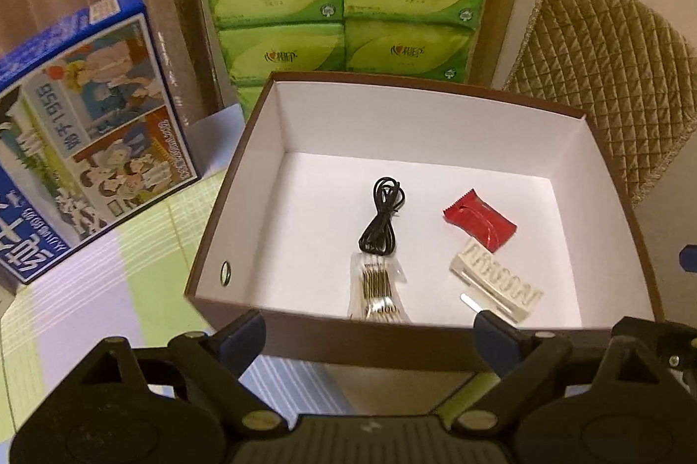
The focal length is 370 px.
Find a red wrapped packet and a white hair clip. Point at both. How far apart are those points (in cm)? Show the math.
Red wrapped packet: pixel (481, 219), depth ~ 37.0 cm
White hair clip: pixel (496, 286), depth ~ 30.9 cm
Gap in the image plane ~ 6.0 cm
Depth gap = 37.0 - 30.9 = 6.1 cm
Total distance = sqrt(gap in the image plane**2 + depth gap**2) = sqrt(6.0**2 + 6.1**2) = 8.6 cm
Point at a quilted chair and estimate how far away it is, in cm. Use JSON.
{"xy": [614, 85], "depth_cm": 59.5}
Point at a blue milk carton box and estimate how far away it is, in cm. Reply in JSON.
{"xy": [76, 139], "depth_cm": 26.2}
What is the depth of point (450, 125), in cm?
39.0
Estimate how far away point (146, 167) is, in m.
0.35
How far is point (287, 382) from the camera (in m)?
0.29
